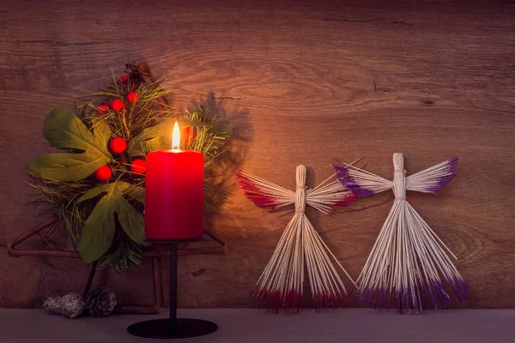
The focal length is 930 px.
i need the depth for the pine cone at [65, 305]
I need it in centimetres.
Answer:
It's roughly 101.8 centimetres from the lens.
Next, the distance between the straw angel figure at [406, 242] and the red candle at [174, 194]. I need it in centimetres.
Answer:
Around 29.4 centimetres, point to point.
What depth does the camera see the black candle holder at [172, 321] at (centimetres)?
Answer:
About 94.3 centimetres from the camera.
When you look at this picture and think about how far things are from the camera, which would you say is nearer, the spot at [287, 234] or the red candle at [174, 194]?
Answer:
It looks like the red candle at [174, 194] is nearer.
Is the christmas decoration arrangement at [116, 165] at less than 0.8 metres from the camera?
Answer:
no
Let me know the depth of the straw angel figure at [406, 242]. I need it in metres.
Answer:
Maybe 1.061 metres.
